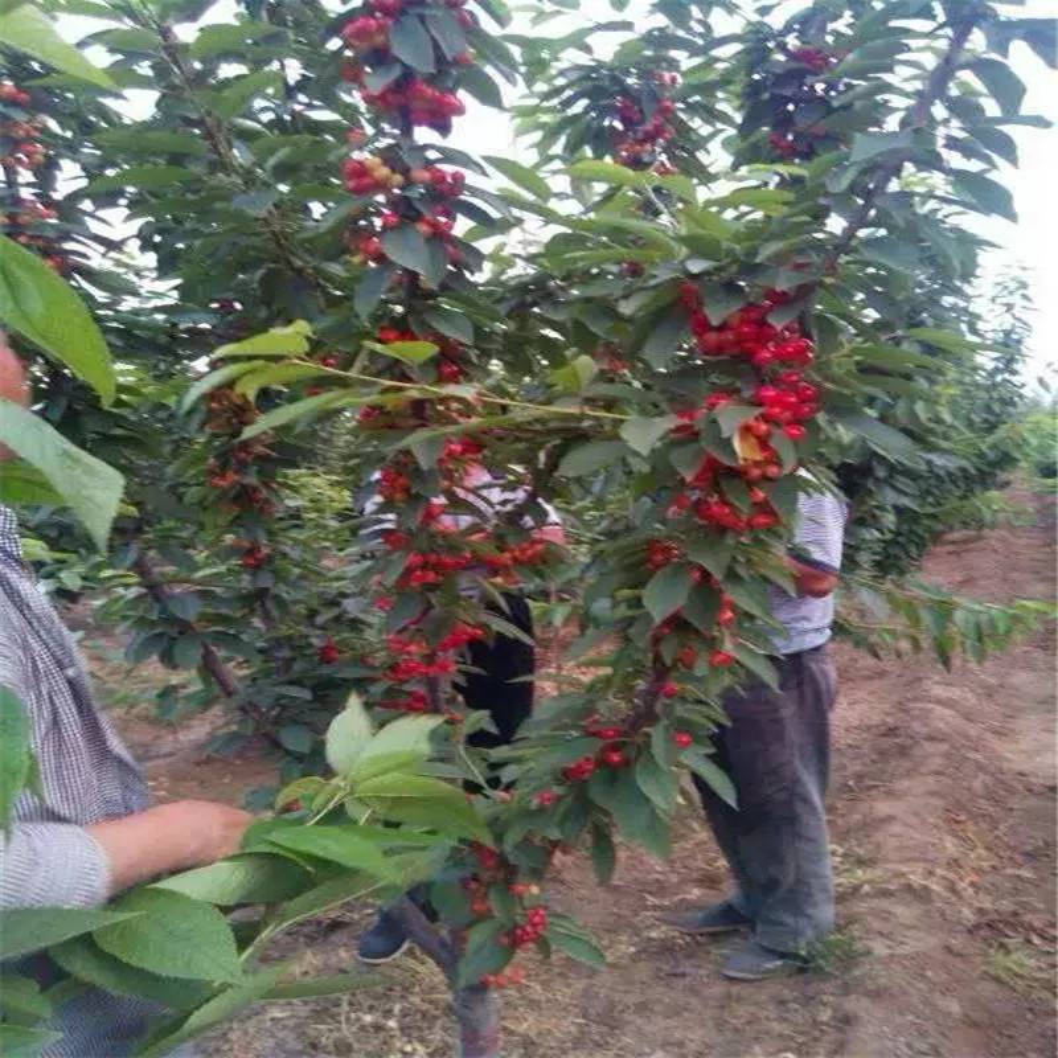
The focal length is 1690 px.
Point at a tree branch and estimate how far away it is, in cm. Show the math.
Position in the image: (910, 123)
Opposite edges: (825, 274), (979, 7)
Apparent span = sqrt((979 - 825)**2 + (274 - 7)**2) = 308 px
Physical span ~ 60.8 cm
Depth = focal length * physical span / apparent span = 1690 * 60.8 / 308 = 333.6 cm
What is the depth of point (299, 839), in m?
2.604
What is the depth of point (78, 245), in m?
4.000
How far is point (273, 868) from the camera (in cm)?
267.9
